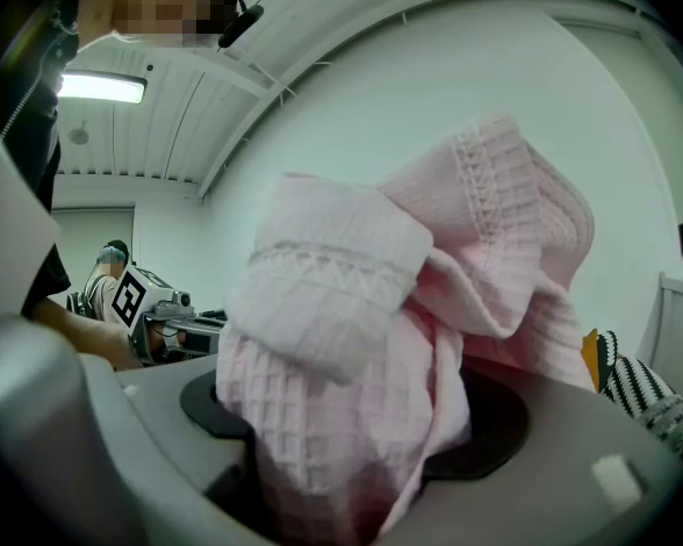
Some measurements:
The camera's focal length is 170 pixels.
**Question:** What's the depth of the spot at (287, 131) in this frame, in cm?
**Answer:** approximately 111.8 centimeters

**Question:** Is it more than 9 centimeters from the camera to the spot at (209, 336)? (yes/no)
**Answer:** yes

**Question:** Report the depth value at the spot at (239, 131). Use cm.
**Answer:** approximately 126.4 centimeters

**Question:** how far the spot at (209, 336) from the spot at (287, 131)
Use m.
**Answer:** approximately 1.525 meters

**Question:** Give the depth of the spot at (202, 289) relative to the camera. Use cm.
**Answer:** approximately 201.3 centimeters

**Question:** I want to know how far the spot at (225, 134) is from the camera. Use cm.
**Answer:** approximately 134.5 centimeters

